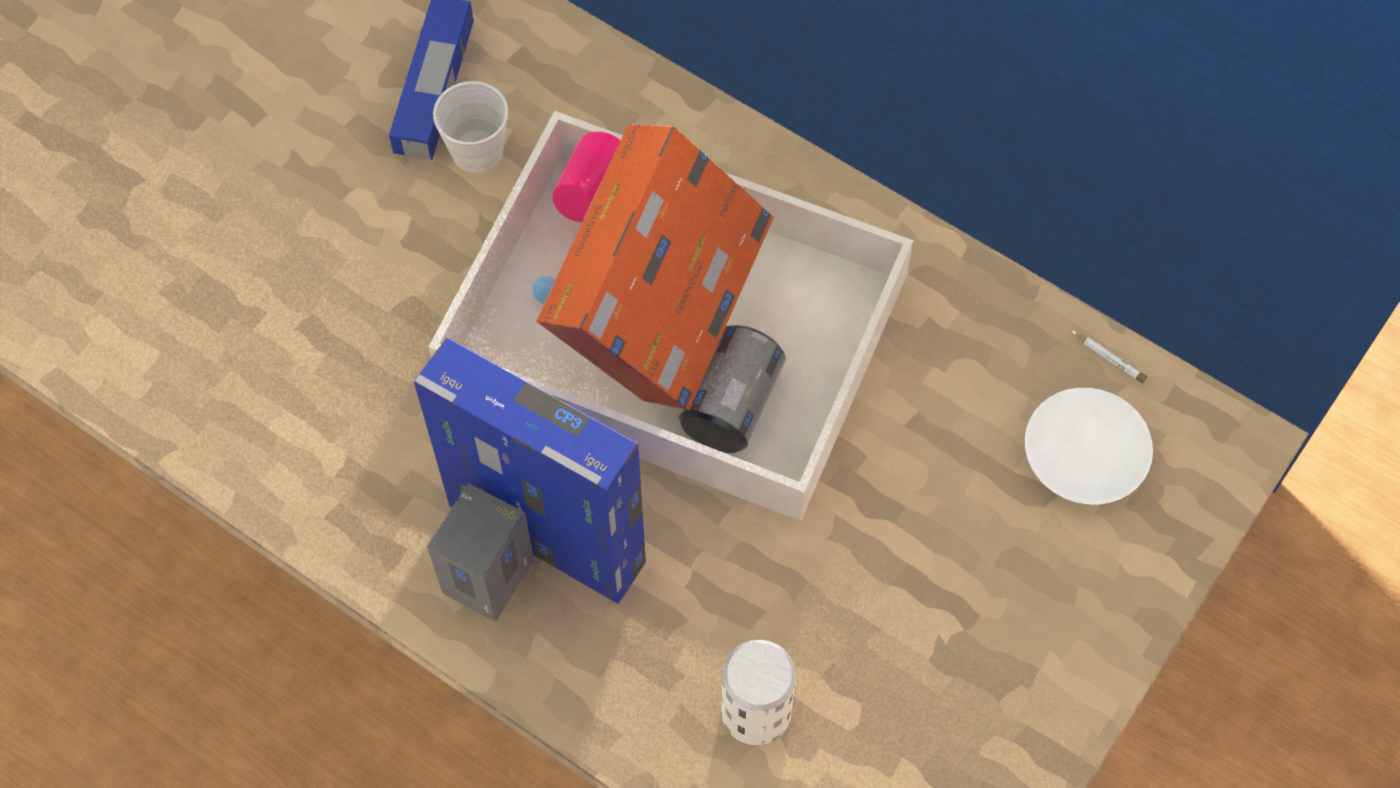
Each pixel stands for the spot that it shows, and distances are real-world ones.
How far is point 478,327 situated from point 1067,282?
3.340 feet

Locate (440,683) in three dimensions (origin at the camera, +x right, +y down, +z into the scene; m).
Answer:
(-0.355, 0.396, 2.837)

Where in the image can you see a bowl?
[1088, 446]

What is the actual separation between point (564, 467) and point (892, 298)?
1.624 feet

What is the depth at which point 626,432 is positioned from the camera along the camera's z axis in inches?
80.26

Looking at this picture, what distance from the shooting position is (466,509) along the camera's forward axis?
6.308 ft

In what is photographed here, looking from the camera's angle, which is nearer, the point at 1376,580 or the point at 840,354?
the point at 840,354

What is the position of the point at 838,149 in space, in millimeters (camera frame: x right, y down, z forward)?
(196, -346, 2939)

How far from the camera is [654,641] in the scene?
2.003 meters

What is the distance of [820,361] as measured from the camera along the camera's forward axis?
2128 millimetres

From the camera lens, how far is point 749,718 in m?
1.878

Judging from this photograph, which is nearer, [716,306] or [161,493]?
[716,306]

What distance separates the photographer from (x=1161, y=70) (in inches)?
92.87

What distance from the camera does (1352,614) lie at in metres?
2.880

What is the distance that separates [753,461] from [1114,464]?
0.361 metres

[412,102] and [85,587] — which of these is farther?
[85,587]

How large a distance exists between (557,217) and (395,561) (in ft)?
1.360

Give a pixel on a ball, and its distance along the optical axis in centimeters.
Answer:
(542,288), 213.3 centimeters

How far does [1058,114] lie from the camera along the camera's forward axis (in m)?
2.548
